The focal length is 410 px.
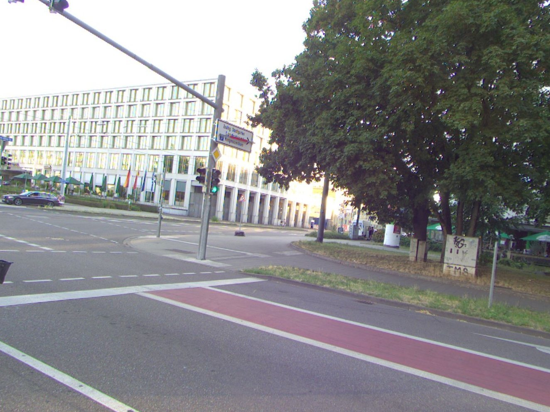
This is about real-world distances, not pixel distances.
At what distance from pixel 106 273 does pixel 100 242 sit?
7662mm

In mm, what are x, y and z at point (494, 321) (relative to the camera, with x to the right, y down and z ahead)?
(4880, 2479, 8985)

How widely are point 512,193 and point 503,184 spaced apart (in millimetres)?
371

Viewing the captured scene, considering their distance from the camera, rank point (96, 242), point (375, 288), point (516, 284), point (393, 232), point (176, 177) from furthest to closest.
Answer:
point (176, 177) → point (393, 232) → point (96, 242) → point (516, 284) → point (375, 288)

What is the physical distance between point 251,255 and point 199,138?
186ft

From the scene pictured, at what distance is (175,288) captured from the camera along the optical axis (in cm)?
868

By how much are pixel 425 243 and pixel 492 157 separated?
7947 millimetres

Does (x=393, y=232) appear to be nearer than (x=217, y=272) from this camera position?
No

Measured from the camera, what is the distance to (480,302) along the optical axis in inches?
425

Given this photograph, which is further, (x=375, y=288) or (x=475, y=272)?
(x=475, y=272)

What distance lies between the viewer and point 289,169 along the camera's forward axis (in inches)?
722

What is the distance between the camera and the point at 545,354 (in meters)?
6.85

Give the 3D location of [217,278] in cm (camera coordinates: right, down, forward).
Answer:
(-155, 190, 1102)

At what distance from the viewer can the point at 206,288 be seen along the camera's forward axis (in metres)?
9.25

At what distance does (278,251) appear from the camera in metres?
20.2

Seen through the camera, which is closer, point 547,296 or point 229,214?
point 547,296

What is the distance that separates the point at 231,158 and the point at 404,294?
64.2 m

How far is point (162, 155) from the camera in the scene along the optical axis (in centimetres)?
7485

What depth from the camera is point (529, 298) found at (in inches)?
528

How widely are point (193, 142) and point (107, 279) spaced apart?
64.5 metres

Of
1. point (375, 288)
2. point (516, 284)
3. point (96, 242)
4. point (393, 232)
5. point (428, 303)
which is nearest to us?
point (428, 303)

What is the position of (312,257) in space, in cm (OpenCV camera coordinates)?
(176, 234, 1914)

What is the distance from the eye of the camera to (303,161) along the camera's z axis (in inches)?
682
